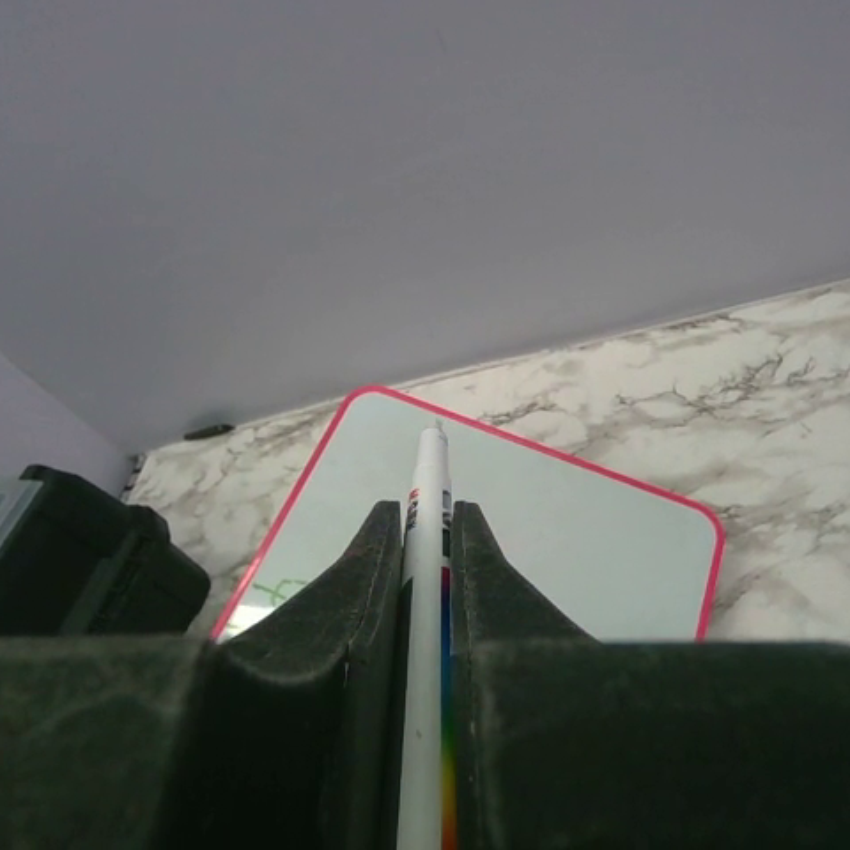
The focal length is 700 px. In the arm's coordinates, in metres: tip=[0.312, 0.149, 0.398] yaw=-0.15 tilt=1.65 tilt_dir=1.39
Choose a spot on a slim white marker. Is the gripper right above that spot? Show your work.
Slim white marker: at (431, 464)
Going straight down, the gripper lands at: (433, 520)
Error right in the image ≈ -0.004 m
Error up in the image ≈ 0.022 m
Image right, in the arm's axes = (cos(yaw), sin(yaw)) = (cos(-0.15), sin(-0.15)) = (0.989, -0.149)
Image up, in the arm's axes = (-sin(yaw), cos(yaw)) = (0.149, 0.989)
Move = error right × image right + error up × image up = -0.004 × (0.989, -0.149) + 0.022 × (0.149, 0.989) = (-0.001, 0.022) m
Target = tip + move = (0.312, 0.149) + (-0.001, 0.022) = (0.311, 0.171) m
Length of the move = √((-0.001)² + 0.022²) = 0.022 m
Lined up (within 0.02 m)? 0.022 ≥ 0.02, so no
